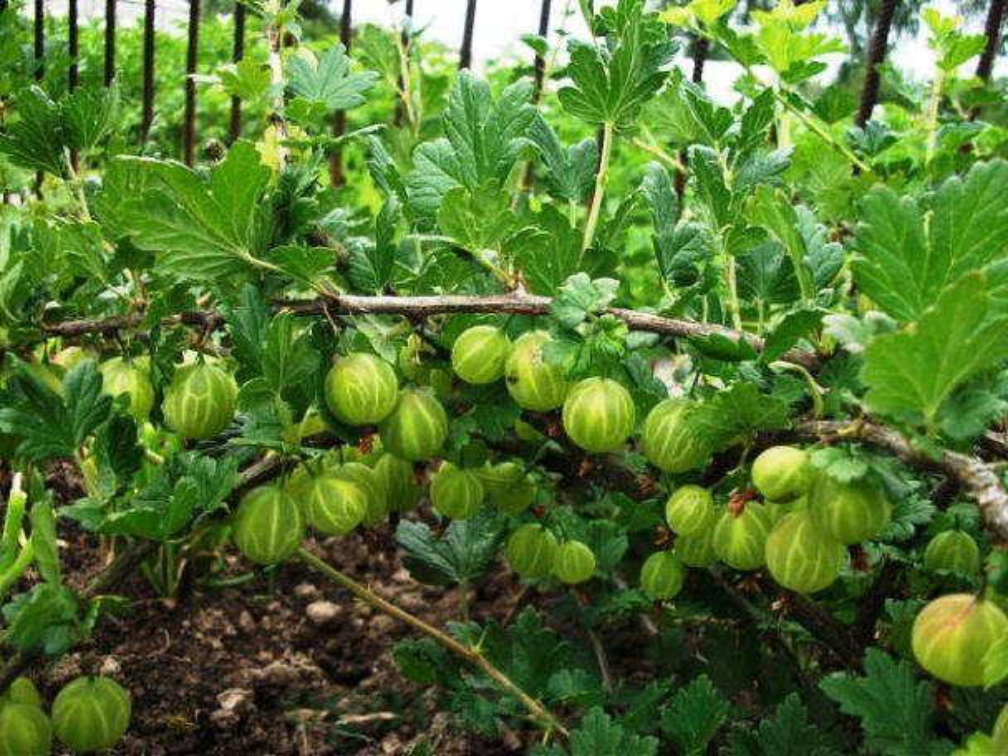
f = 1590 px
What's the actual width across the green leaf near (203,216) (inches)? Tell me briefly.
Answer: Looks like 1.5 inches.
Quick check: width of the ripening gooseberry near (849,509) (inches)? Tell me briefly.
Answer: 0.8 inches
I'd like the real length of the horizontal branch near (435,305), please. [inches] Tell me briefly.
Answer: around 8.1 inches
